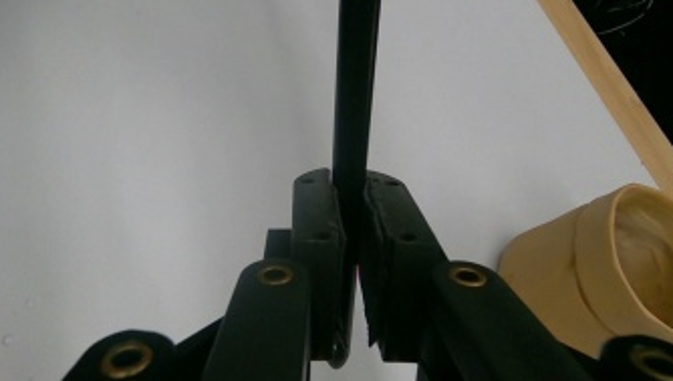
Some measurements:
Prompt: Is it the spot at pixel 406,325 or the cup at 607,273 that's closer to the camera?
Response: spot at pixel 406,325

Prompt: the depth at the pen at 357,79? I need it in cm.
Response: 8.8

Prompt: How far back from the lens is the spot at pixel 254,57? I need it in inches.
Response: 10.5

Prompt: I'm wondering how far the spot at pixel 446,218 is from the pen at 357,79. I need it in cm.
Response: 19.3

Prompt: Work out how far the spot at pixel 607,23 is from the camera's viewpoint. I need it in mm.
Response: 1632

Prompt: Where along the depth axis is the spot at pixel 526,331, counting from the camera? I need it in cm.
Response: 6.1

